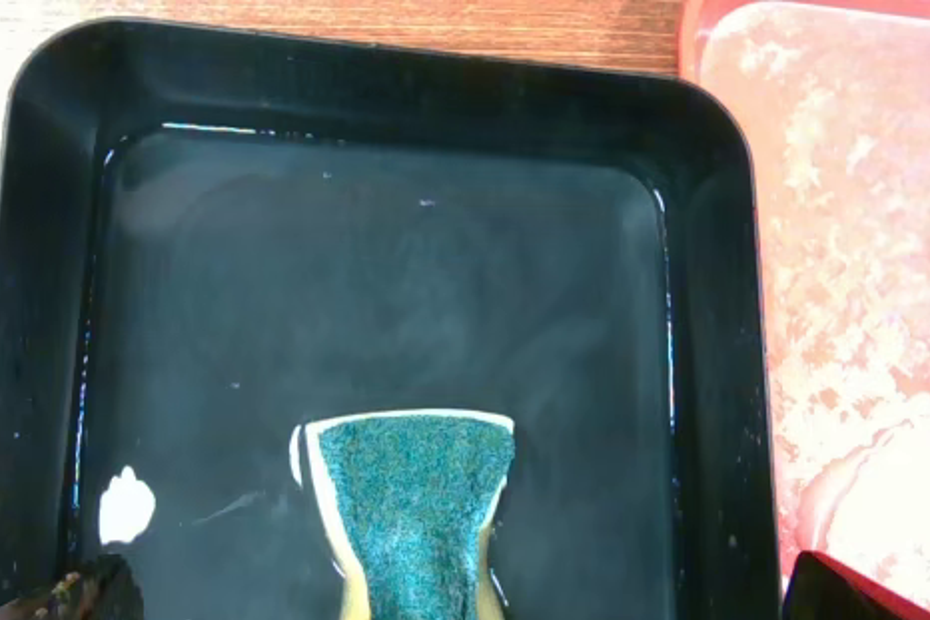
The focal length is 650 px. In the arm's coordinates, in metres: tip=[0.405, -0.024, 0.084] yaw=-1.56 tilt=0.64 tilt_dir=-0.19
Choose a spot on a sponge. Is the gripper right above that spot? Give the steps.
Sponge: at (408, 467)
Going straight down, the gripper lands at: (418, 543)
Error right in the image: about -0.003 m
Error up in the image: about 0.018 m
Image right, in the arm's axes = (cos(yaw), sin(yaw)) = (cos(-1.56), sin(-1.56)) = (0.011, -1.000)
Image up, in the arm's axes = (-sin(yaw), cos(yaw)) = (1.000, 0.011)
Move = error right * image right + error up * image up = -0.003 * (0.011, -1.000) + 0.018 * (1.000, 0.011) = (0.018, 0.003) m
New position = tip + move = (0.405, -0.024) + (0.018, 0.003) = (0.423, -0.021) m
Length of the move = sqrt(0.018^2 + 0.003^2) = 0.018 m
Lined up (within 0.02 m)? 0.018 < 0.02, so yes
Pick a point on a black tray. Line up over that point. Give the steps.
Black tray: at (328, 228)
Going straight down, the gripper lands at: (418, 543)
Error right in the image: about -0.026 m
Error up in the image: about 0.088 m
Image right, in the arm's axes = (cos(yaw), sin(yaw)) = (cos(-1.56), sin(-1.56)) = (0.011, -1.000)
Image up, in the arm's axes = (-sin(yaw), cos(yaw)) = (1.000, 0.011)
Move = error right * image right + error up * image up = -0.026 * (0.011, -1.000) + 0.088 * (1.000, 0.011) = (0.088, 0.027) m
New position = tip + move = (0.405, -0.024) + (0.088, 0.027) = (0.493, 0.003) m
Length of the move = sqrt(0.088^2 + 0.027^2) = 0.092 m
Lined up already (within 0.02 m)? 0.092 >= 0.02, so no
